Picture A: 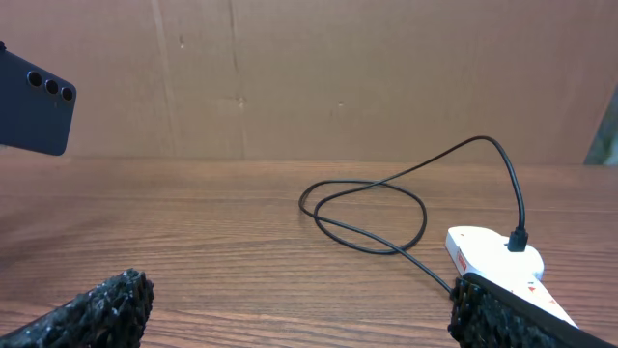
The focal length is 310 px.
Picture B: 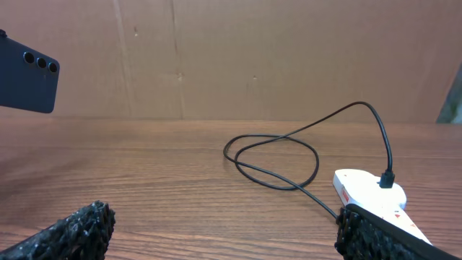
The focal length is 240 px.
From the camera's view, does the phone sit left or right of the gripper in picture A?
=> Left.
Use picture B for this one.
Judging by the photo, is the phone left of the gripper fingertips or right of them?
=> Left.
